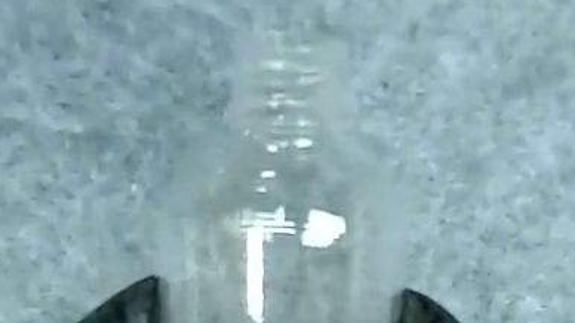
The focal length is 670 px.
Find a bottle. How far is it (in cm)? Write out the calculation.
Location: (283, 262)
Edges: (168, 285), (402, 285)
Size in pixels = 402 - 168 = 234 px
Actual size: about 4.6 cm
Distance from the camera = focal length * actual size / size in pixels = 670 * 4.6 / 234 = 13.2 cm
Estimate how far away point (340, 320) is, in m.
0.130
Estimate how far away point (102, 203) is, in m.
0.128
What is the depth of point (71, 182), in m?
0.127
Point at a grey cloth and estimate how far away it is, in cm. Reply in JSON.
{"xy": [9, 6], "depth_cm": 11.5}
